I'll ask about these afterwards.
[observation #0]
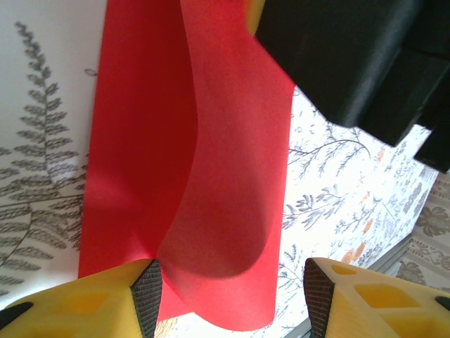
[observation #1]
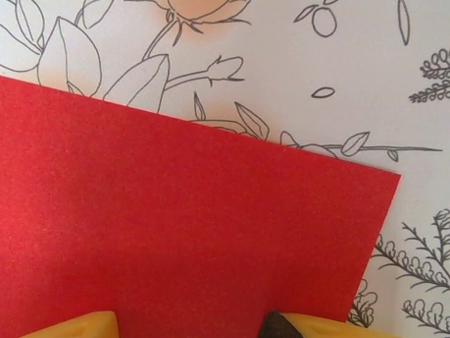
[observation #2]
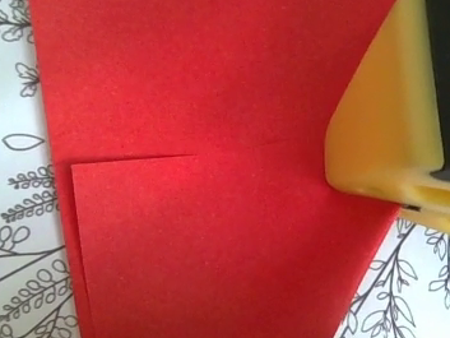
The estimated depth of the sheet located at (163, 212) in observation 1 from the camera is 0.09 m.
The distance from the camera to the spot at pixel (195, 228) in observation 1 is 0.09 m.
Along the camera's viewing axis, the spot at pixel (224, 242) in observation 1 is 0.09 m out.
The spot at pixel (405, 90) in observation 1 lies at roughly 0.08 m from the camera.
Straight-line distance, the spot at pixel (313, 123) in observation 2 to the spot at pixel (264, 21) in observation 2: 0.03 m.
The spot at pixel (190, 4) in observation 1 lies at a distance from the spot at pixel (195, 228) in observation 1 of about 0.05 m.
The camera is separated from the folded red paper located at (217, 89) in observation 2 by 0.12 m.
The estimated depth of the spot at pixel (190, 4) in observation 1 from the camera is 0.08 m.
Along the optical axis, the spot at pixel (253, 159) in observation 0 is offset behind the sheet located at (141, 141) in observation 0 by 0.03 m.
